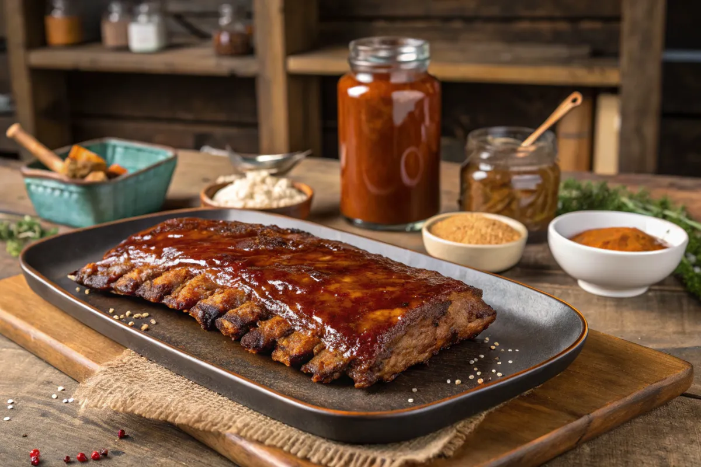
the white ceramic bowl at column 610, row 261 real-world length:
0.104 metres
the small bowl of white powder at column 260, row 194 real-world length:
0.102 metres
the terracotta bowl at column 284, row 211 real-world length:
0.103 metres
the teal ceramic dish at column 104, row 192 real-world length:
0.136 metres
